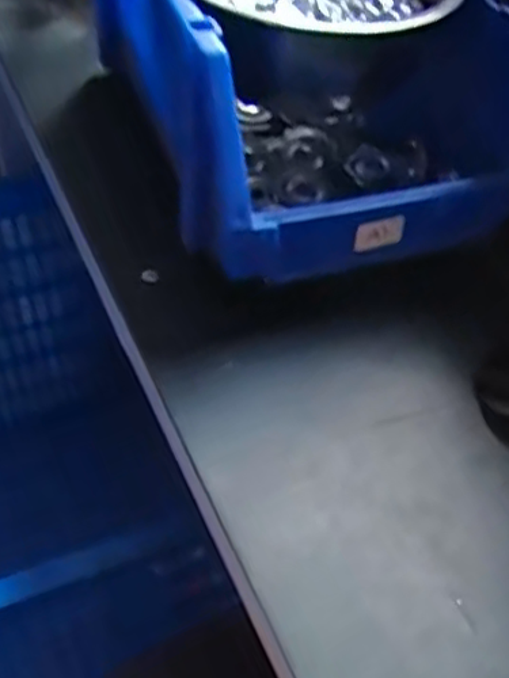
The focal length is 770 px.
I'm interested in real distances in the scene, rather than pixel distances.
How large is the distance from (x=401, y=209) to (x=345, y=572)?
19.5 cm

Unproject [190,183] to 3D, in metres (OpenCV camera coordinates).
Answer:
(-0.035, -0.087, 0.431)

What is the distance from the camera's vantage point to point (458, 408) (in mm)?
409

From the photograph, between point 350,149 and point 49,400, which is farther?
point 49,400

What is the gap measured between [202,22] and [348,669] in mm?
300

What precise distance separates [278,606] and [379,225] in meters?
0.207

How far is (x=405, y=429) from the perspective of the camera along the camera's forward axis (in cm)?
40.0

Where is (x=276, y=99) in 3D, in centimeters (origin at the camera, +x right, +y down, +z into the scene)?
(1.3, -14.2, 45.4)

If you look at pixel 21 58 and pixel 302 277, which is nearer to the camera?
pixel 302 277

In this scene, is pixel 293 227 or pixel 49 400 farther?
pixel 49 400

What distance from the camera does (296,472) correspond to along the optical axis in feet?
1.237

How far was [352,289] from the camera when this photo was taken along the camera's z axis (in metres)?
0.431

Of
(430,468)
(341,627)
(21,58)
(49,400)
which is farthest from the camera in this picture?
(49,400)

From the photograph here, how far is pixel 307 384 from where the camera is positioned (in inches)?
16.19

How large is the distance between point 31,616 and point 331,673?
29.8cm

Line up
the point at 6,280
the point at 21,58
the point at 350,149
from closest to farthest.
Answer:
1. the point at 350,149
2. the point at 21,58
3. the point at 6,280

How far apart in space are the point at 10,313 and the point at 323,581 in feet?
2.412

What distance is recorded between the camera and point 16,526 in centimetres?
111.7

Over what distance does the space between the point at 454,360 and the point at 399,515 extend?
0.106 metres

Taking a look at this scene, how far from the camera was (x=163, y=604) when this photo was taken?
609 millimetres

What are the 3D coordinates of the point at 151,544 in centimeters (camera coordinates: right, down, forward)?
(-7.0, 14.1, 53.3)

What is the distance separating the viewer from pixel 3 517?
1108mm

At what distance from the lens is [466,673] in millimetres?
314
